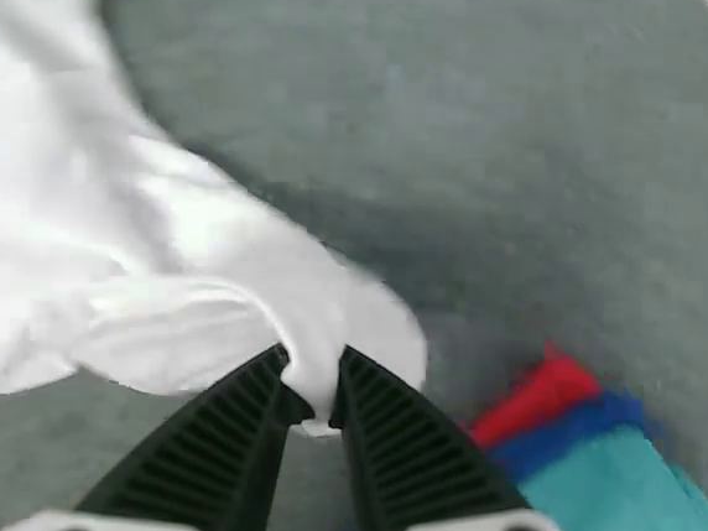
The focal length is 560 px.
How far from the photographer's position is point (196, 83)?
0.916ft

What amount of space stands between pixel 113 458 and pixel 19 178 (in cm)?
14.1

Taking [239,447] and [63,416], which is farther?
[63,416]

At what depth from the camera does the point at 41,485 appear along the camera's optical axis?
271 mm

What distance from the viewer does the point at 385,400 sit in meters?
0.11

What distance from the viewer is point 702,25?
0.35m

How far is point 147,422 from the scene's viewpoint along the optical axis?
28.1cm

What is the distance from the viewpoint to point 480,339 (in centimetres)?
32.1

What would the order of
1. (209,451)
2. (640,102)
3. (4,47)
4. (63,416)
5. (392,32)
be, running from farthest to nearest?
1. (640,102)
2. (392,32)
3. (63,416)
4. (4,47)
5. (209,451)

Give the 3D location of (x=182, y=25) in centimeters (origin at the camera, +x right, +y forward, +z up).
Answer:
(-8.5, 27.7, 11.9)

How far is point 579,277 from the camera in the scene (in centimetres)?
33.4

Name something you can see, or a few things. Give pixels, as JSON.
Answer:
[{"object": "white shirt", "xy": [113, 249]}]

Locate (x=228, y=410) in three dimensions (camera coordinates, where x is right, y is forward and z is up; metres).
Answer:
(-0.023, 0.105, -0.027)

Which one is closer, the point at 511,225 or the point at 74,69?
the point at 74,69

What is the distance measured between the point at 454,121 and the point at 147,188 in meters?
0.17

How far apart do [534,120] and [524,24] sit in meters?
0.06

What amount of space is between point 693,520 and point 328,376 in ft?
0.78

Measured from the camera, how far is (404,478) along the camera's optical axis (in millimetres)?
91
